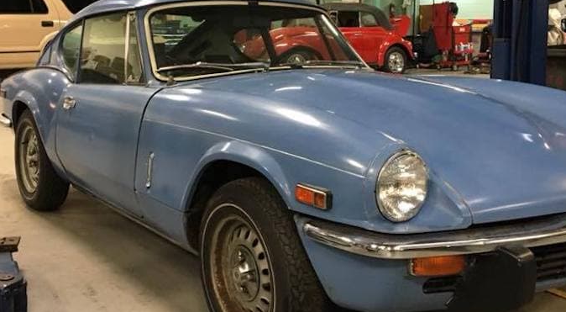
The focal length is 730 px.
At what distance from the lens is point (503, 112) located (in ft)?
8.75

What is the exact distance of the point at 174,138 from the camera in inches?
113

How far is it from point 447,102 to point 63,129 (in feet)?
7.01

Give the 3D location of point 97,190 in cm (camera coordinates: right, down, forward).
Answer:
(-92, 17, 366)

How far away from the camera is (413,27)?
68.8 ft

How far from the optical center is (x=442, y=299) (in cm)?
220

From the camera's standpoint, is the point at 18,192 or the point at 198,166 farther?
the point at 18,192

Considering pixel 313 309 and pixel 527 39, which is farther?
pixel 527 39

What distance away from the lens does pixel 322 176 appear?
2193 mm

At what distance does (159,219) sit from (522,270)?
157cm

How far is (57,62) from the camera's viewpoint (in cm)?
432

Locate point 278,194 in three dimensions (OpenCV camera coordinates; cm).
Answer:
(-1, 13, 241)

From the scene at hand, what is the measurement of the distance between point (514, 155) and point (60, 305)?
202 centimetres

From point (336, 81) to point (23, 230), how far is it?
2299 millimetres

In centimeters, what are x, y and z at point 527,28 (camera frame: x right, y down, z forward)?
(158, -82, 466)

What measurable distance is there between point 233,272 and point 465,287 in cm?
89

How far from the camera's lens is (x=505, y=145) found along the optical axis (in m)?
2.41

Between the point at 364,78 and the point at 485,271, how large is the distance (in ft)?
4.06

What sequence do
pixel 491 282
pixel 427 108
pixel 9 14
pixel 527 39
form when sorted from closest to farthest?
pixel 491 282 < pixel 427 108 < pixel 527 39 < pixel 9 14

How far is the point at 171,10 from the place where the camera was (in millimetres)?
3488

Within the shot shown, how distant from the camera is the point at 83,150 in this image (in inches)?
144

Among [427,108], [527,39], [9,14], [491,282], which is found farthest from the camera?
[9,14]

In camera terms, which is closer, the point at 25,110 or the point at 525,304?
the point at 525,304
